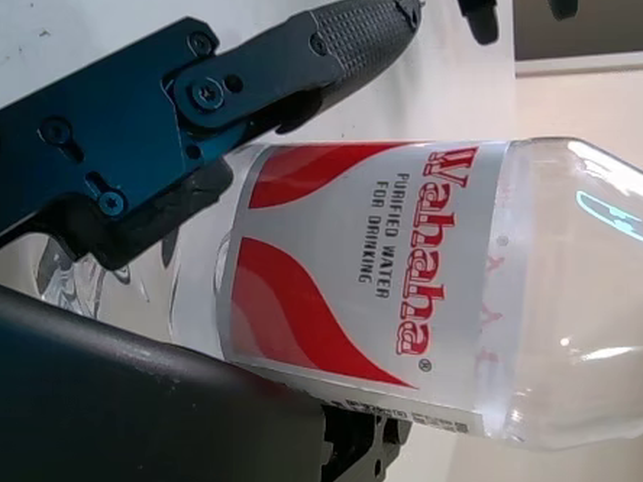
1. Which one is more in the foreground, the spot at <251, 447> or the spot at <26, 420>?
The spot at <26, 420>, I think.
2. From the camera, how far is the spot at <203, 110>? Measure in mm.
Roughly 83 millimetres from the viewpoint.
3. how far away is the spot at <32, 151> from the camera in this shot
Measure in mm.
Maybe 70 millimetres.
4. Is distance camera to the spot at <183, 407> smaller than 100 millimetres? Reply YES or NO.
YES
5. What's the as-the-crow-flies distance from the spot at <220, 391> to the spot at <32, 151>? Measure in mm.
39 millimetres
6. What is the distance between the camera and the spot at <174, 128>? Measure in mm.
The depth is 80 millimetres.
